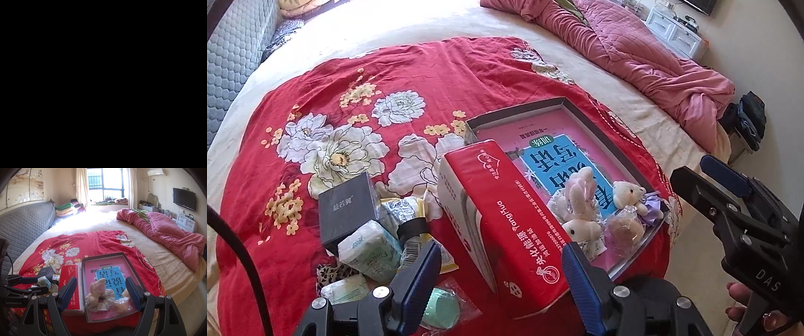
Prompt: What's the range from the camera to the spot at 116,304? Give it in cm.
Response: 20.8 centimetres.

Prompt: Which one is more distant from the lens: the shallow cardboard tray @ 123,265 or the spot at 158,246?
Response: The spot at 158,246.

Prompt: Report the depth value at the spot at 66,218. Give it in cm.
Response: 156.9 centimetres.

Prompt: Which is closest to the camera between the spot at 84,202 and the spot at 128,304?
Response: The spot at 128,304.

